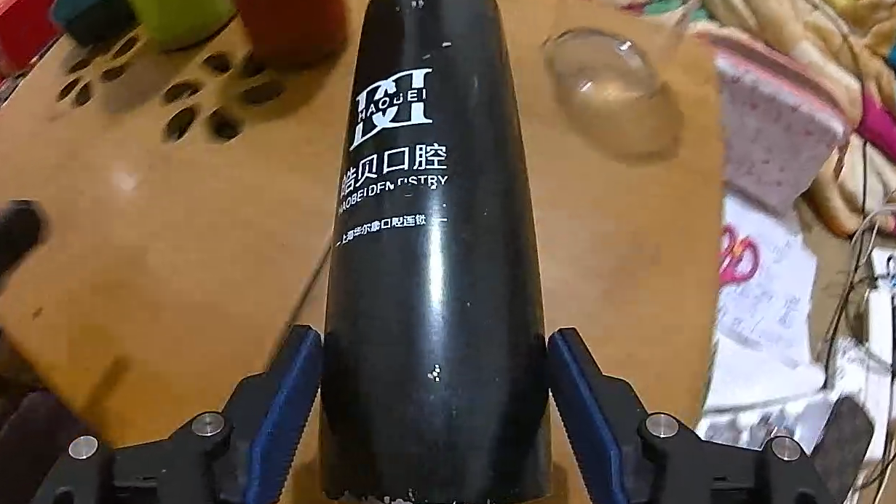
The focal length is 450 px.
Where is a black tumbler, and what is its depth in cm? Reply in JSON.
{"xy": [433, 373], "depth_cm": 9.4}
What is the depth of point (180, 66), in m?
0.237
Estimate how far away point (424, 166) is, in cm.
12.0
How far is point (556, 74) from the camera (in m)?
0.220
